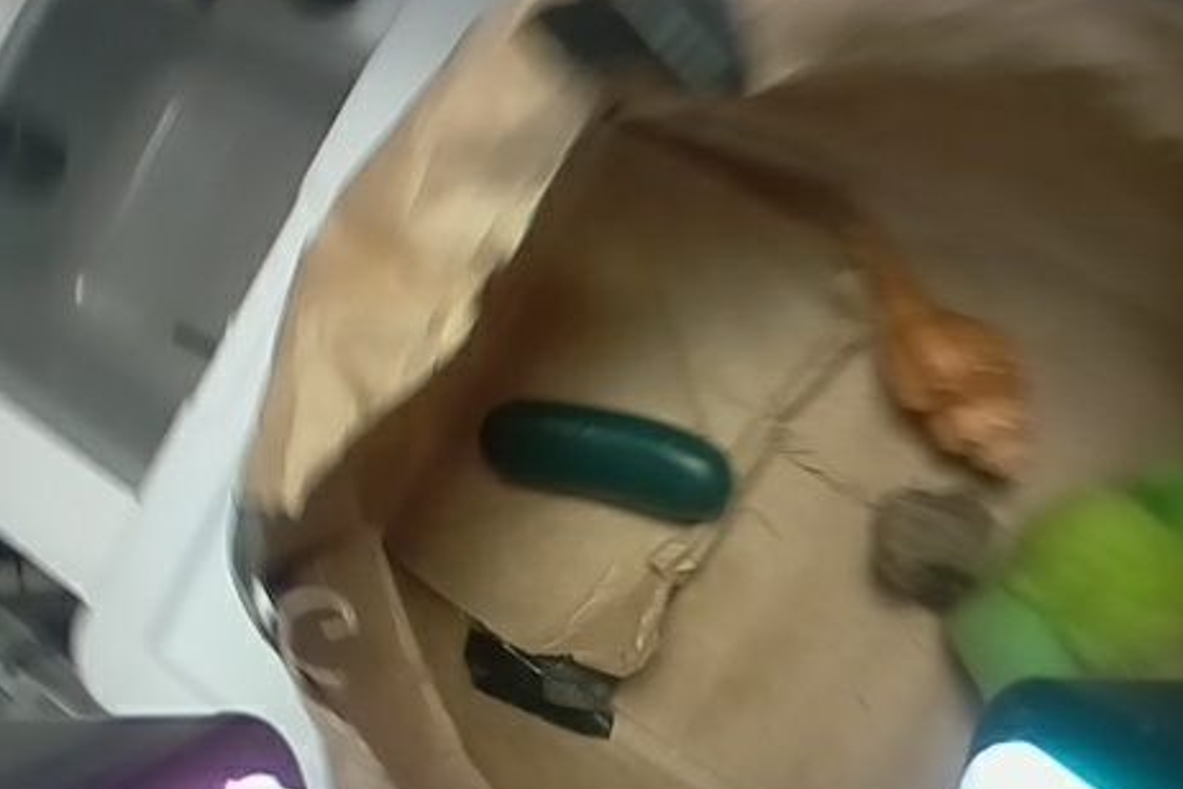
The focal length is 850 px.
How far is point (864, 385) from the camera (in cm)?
24.4
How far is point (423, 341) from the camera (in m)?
0.15
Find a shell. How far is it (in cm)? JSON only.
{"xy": [948, 372], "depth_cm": 21.6}
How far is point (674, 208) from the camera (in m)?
0.25
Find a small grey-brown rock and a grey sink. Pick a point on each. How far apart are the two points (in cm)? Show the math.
Small grey-brown rock: pixel (935, 544), depth ≈ 21.2 cm
Grey sink: pixel (101, 178), depth ≈ 31.3 cm
Difference in the image plane ≈ 30.5 cm
Depth difference = 31.3 - 21.2 = 10.1 cm
Total distance = sqrt(difference in the image plane^2 + depth difference^2) = sqrt(30.5^2 + 10.1^2) = 32.1 cm
